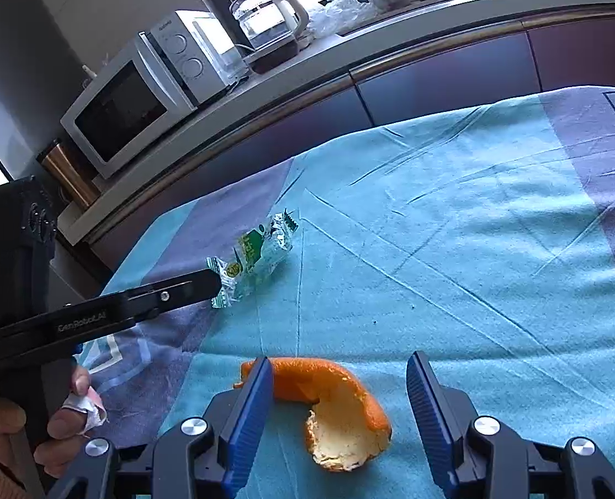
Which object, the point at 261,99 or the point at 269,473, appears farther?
the point at 261,99

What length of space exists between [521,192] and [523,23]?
50.2 cm

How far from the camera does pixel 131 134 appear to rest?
76.1 cm

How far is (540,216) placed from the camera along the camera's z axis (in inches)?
6.03

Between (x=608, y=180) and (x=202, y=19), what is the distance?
932 mm

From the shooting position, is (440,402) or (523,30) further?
(523,30)

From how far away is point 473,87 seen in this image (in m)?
0.495

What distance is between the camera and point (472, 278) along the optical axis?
0.152 m

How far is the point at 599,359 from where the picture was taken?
0.295 feet

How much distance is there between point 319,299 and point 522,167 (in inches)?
6.30

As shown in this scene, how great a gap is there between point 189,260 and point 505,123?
0.319 metres

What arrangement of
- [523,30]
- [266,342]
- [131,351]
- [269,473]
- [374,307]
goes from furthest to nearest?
[523,30] → [131,351] → [266,342] → [374,307] → [269,473]

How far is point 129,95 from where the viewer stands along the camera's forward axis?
0.687 m

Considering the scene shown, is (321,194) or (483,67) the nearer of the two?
(321,194)

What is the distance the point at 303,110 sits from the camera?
0.548 meters

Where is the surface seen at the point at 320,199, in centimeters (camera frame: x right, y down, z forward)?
(1.1, -4.2, 28.5)

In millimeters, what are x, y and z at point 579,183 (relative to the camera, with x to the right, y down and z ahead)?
(160, -44, 152)

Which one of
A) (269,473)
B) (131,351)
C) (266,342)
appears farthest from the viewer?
(131,351)

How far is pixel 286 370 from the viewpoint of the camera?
14.8cm

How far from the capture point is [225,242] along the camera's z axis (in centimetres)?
31.8

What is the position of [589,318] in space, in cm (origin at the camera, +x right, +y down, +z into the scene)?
(11.7, 2.6, 10.3)

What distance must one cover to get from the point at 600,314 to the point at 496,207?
92mm

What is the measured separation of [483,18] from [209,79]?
585mm
